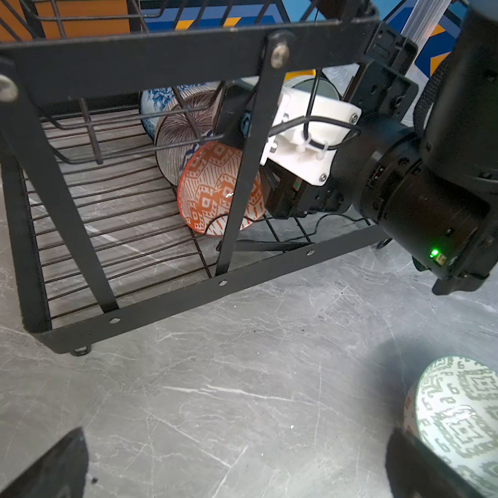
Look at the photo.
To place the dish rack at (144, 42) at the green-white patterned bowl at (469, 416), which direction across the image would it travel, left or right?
right
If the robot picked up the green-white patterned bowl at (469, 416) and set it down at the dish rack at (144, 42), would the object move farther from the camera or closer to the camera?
closer
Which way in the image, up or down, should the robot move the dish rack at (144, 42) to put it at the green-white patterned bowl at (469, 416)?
down
